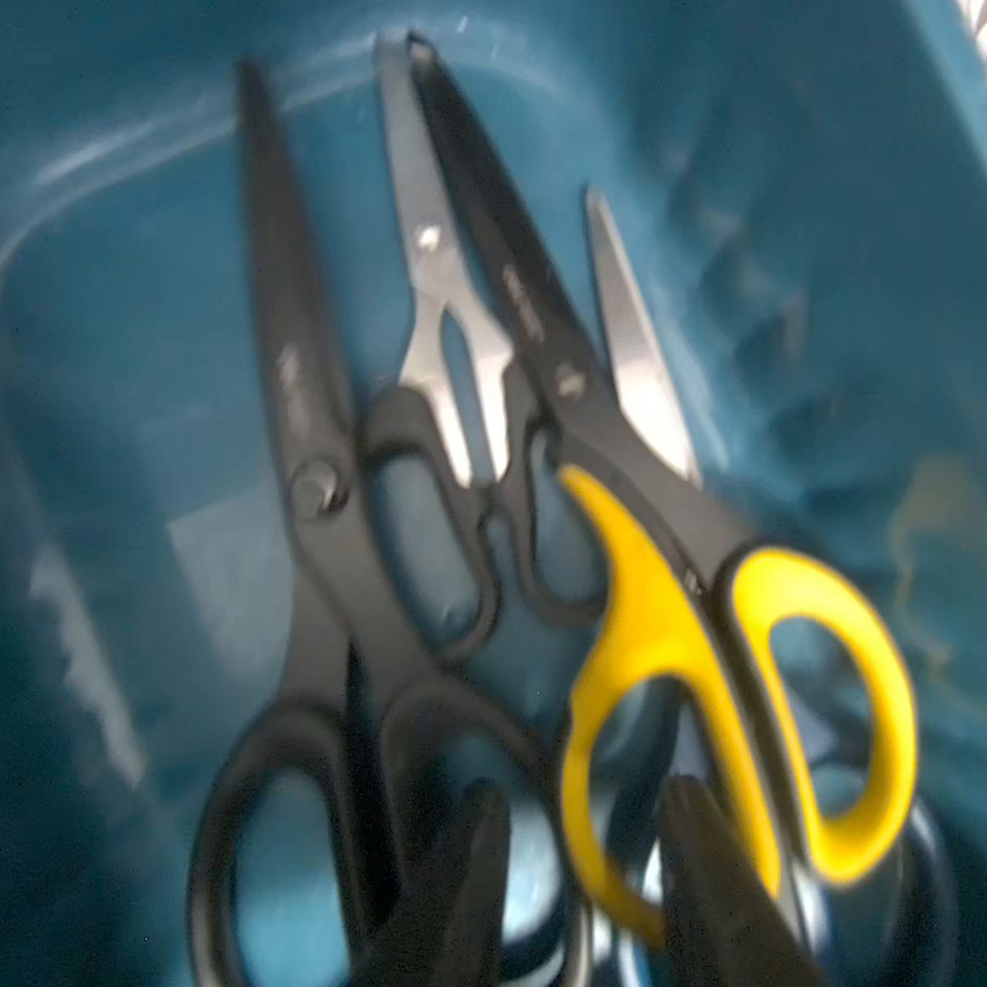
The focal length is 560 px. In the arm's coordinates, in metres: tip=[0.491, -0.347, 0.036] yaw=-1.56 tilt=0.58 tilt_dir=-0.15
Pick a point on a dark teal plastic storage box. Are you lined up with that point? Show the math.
Dark teal plastic storage box: pixel (984, 257)
Going straight down, the gripper lands at: (577, 806)
Error right in the image ≈ 0.037 m
Error up in the image ≈ 0.069 m
Image right, in the arm's axes = (cos(yaw), sin(yaw)) = (cos(-1.56), sin(-1.56)) = (0.011, -1.000)
Image up, in the arm's axes = (-sin(yaw), cos(yaw)) = (1.000, 0.011)
Move = error right × image right + error up × image up = 0.037 × (0.011, -1.000) + 0.069 × (1.000, 0.011) = (0.069, -0.036) m
Target = tip + move = (0.491, -0.347) + (0.069, -0.036) = (0.560, -0.383) m
Length of the move = √(0.069² + (-0.036)²) = 0.078 m
Lined up (within 0.02 m)? 0.078 ≥ 0.02, so no
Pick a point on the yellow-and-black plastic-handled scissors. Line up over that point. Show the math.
Yellow-and-black plastic-handled scissors: pixel (651, 615)
Going straight down, the gripper lands at: (577, 806)
Error right in the image ≈ 0.009 m
Error up in the image ≈ 0.031 m
Image right, in the arm's axes = (cos(yaw), sin(yaw)) = (cos(-1.56), sin(-1.56)) = (0.011, -1.000)
Image up, in the arm's axes = (-sin(yaw), cos(yaw)) = (1.000, 0.011)
Move = error right × image right + error up × image up = 0.009 × (0.011, -1.000) + 0.031 × (1.000, 0.011) = (0.031, -0.009) m
Target = tip + move = (0.491, -0.347) + (0.031, -0.009) = (0.522, -0.356) m
Length of the move = √(0.031² + (-0.009)²) = 0.032 m
Lined up to begin with (within 0.02 m)? 0.032 ≥ 0.02, so no
